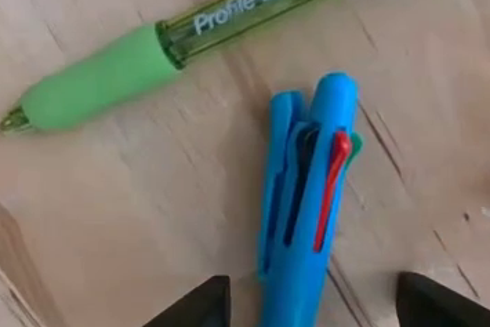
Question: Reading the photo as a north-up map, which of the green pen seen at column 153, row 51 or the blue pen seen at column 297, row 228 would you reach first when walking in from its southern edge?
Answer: the blue pen

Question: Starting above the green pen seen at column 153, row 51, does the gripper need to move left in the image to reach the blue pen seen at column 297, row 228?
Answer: no

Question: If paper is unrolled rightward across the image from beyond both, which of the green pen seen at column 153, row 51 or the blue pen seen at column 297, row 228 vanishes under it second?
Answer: the blue pen

